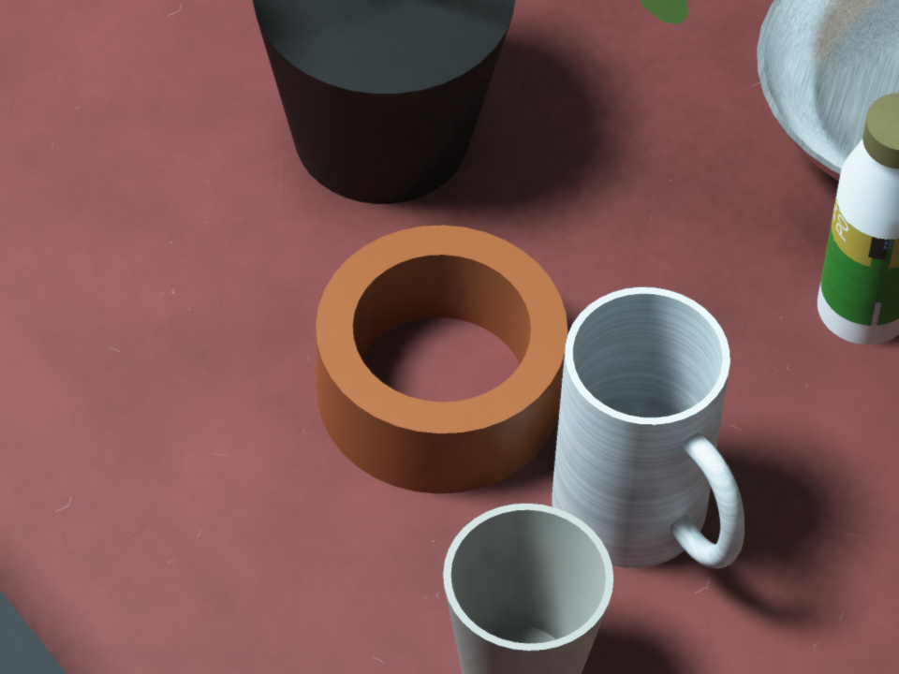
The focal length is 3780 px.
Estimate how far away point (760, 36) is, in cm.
170.8
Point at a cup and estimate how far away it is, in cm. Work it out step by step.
Location: (526, 591)
Edge pixels: (445, 588), (611, 588)
Span in pixels = 611 − 445 = 166 px
True span ≈ 6.6 cm
Distance from the camera = focal length × true span ÷ span in pixels = 3780 × 6.6 ÷ 166 = 150.3 cm
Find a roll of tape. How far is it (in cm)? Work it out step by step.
Location: (445, 289)
Edge pixels: (441, 226), (441, 492)
Span in pixels = 492 − 226 = 266 px
True span ≈ 11.7 cm
Distance from the camera = focal length × true span ÷ span in pixels = 3780 × 11.7 ÷ 266 = 166.3 cm
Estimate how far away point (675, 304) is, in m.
1.54
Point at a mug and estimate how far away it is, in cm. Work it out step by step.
Location: (646, 459)
Edge pixels: (558, 428), (719, 428)
Span in pixels = 719 − 558 = 161 px
True span ≈ 6.7 cm
Distance from the camera = focal length × true span ÷ span in pixels = 3780 × 6.7 ÷ 161 = 157.3 cm
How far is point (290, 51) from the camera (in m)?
1.62
